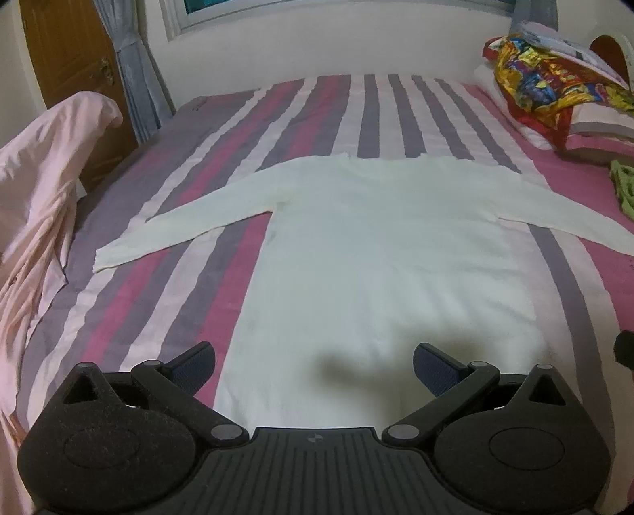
camera-nearest of pixel (534,113) and pixel (416,72): pixel (534,113)
pixel (338,137) depth value (m): 0.68
depth reading for pixel (121,185) (m): 0.69
